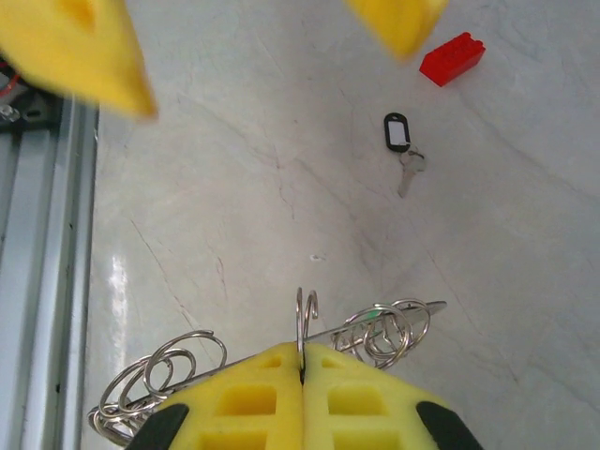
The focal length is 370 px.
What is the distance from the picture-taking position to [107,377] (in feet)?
0.77

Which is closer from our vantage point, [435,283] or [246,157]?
[435,283]

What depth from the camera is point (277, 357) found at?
83mm

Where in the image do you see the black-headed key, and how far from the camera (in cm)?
[402, 141], 33.6 cm

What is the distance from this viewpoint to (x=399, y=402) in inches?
2.51

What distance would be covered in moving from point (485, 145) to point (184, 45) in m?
0.32

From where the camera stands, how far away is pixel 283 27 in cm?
40.6

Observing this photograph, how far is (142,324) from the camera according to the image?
0.25m

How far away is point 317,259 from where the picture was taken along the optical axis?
28.1 centimetres

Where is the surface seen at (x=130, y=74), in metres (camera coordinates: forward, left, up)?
(0.060, 0.027, 0.025)

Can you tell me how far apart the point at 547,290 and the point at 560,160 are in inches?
5.43

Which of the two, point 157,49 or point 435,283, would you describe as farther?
point 157,49

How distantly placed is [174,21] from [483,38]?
0.35 meters

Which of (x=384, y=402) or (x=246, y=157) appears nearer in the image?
(x=384, y=402)

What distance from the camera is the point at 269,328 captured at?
25.4cm

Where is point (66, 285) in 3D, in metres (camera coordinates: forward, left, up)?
(0.262, 0.164, -0.042)

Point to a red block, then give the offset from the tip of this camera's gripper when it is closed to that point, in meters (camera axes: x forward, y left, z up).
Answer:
(452,58), offset (0.277, -0.157, 0.205)

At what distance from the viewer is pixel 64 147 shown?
0.31m

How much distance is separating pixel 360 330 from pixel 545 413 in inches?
5.20
